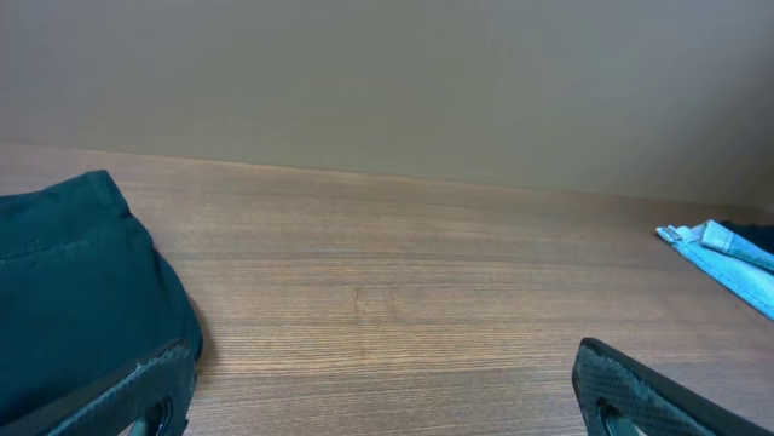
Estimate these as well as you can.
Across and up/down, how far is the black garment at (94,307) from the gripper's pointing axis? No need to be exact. left by 19 centimetres / down by 9 centimetres
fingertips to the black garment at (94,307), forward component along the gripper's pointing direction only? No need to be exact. 13 centimetres
